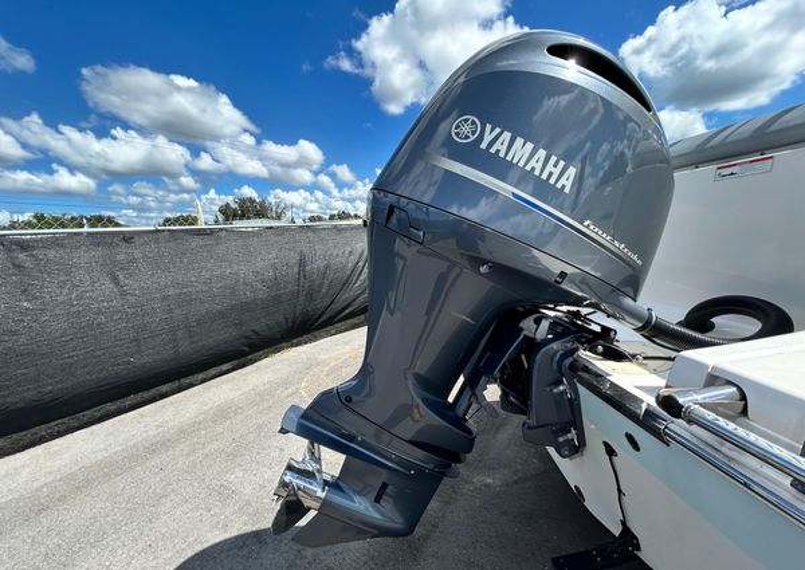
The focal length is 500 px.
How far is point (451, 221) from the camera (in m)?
1.245
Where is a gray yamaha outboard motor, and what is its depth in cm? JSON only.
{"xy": [478, 262], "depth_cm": 125.8}
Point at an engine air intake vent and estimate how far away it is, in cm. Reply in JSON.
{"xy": [600, 69], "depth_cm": 140.6}
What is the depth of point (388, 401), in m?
1.355
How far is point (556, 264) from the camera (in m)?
1.271
